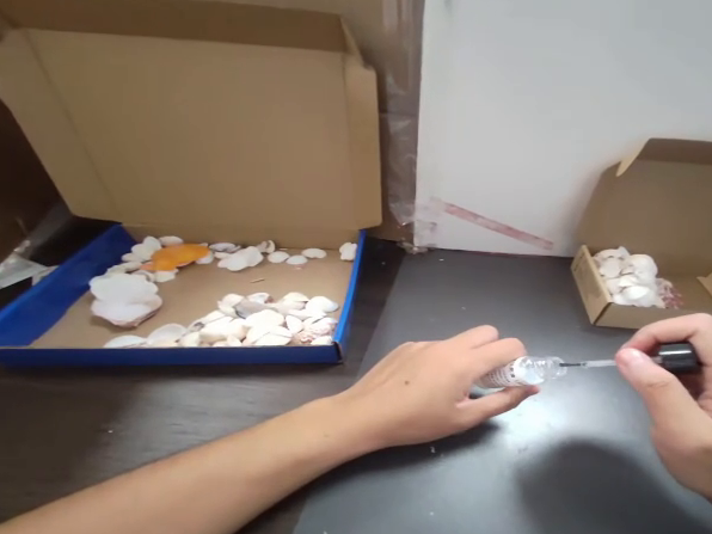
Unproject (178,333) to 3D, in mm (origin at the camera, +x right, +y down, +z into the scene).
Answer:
(-146, 77, 357)

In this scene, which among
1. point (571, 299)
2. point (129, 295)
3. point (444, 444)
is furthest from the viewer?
point (129, 295)

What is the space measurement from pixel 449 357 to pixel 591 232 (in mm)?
289

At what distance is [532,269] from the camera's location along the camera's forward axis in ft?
1.36

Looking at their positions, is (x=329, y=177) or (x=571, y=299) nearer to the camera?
(x=571, y=299)

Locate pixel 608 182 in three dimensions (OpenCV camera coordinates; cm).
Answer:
(24.7, -11.3, 34.0)

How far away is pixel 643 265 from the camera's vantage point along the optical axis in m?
0.30

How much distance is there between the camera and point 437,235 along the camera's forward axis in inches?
17.41

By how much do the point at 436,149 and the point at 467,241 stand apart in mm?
136

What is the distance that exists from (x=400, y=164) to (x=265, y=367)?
27.7cm

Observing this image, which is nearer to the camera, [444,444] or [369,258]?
[444,444]

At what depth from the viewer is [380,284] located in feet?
1.35

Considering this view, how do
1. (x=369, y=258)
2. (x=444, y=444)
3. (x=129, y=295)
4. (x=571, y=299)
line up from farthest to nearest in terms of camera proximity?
1. (x=369, y=258)
2. (x=129, y=295)
3. (x=571, y=299)
4. (x=444, y=444)

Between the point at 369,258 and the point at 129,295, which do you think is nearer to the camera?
the point at 129,295

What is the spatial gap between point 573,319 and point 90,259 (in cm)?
50.2

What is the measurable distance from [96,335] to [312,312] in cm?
17.8

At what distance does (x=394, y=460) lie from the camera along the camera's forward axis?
0.777ft

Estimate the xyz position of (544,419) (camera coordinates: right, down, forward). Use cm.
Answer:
(13.8, 15.0, 24.2)

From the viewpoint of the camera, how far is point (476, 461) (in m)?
0.23

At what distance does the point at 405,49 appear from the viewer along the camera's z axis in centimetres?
31.9

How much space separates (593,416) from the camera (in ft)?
0.78

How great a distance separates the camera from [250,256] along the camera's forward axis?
457 millimetres

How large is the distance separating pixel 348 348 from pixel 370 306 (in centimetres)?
6.7
